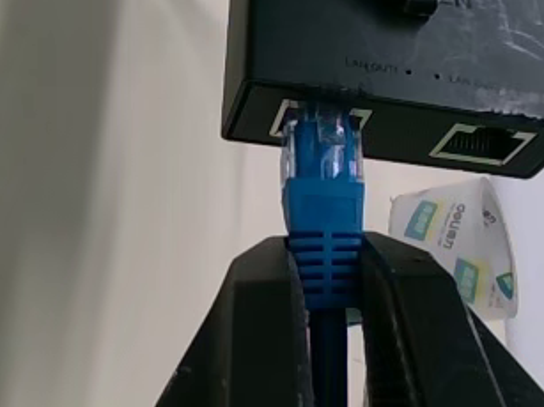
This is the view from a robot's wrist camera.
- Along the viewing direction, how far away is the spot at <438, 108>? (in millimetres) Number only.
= 111
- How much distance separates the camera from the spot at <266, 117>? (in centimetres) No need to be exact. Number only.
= 11
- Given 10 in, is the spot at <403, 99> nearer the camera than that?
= Yes.
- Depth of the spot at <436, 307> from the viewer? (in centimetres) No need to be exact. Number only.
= 8
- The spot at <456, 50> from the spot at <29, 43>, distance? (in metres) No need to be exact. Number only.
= 0.14
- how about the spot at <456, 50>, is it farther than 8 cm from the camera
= Yes.
